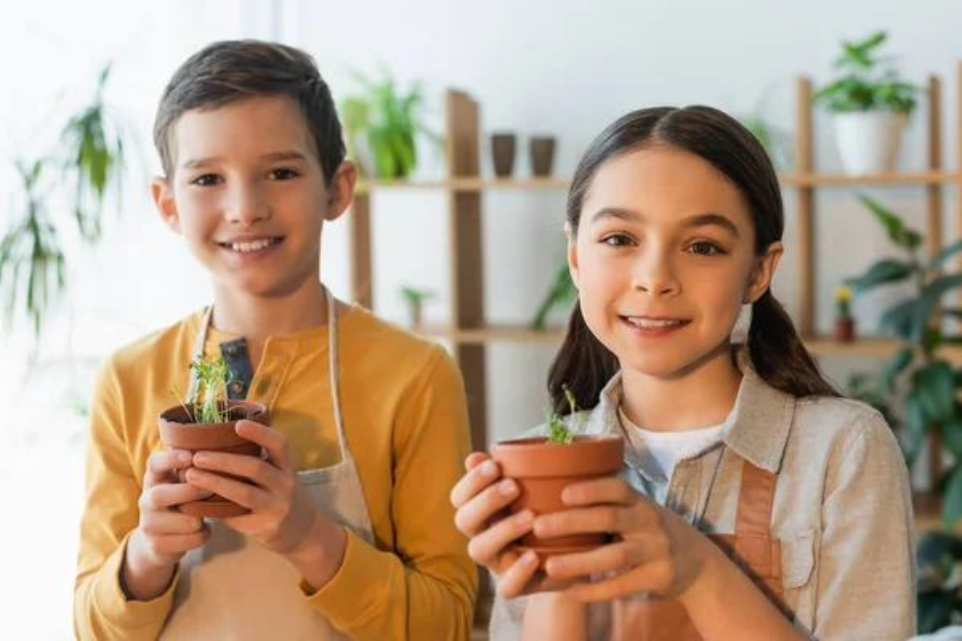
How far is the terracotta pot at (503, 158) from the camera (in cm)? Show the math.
Edges: (503, 133), (503, 178)
Physical span: about 15.7 cm
Span in the image = 178 - 133 = 45 px
Focal length: about 1280 px
Distance from the camera = focal length * physical span / span in the image = 1280 * 15.7 / 45 = 446.6 cm
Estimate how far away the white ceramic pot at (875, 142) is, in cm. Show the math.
Edges: (831, 121), (907, 121)
Physical span: about 24.1 cm
Span in the image = 907 - 831 = 76 px
Distance from the camera = focal length * physical span / span in the image = 1280 * 24.1 / 76 = 405.9 cm
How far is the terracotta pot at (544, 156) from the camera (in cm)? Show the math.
Edges: (543, 135), (543, 177)
Physical span: about 14.6 cm
Span in the image = 177 - 135 = 42 px
Distance from the camera = focal length * physical span / span in the image = 1280 * 14.6 / 42 = 445.0 cm
